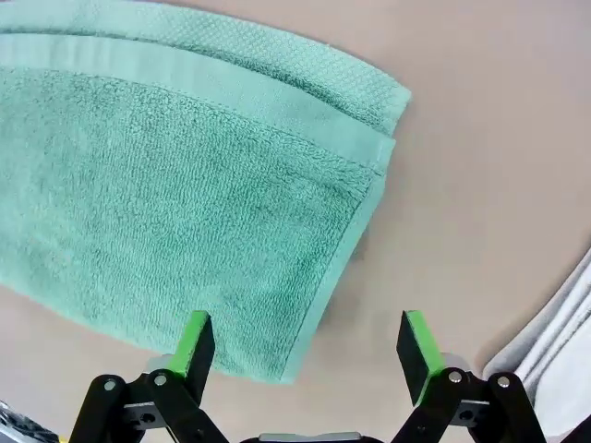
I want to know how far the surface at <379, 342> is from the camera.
18.9 centimetres
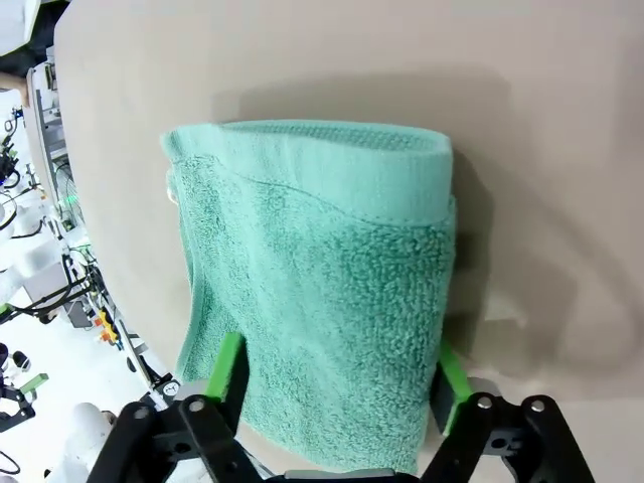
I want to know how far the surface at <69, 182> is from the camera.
146.5 centimetres
